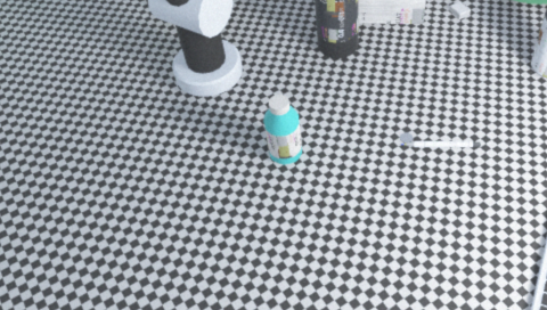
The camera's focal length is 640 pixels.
From the camera, how far is point <463, 9>? A rough figure will do. 1.19 m
Is point <237, 225> more remote from the camera than point <407, 54>? Yes or no? no
Are the camera and point <242, 21> separated by more than 2.3 m? Yes or no? no
Calculate the distance from point <463, 9> to point <242, 278>. A rough figure will do. 0.67 m
Estimate depth: point <242, 278>. A rough figure will do. 0.92 m
Say the depth of point <349, 27>. A rough figure will do. 1.11 m
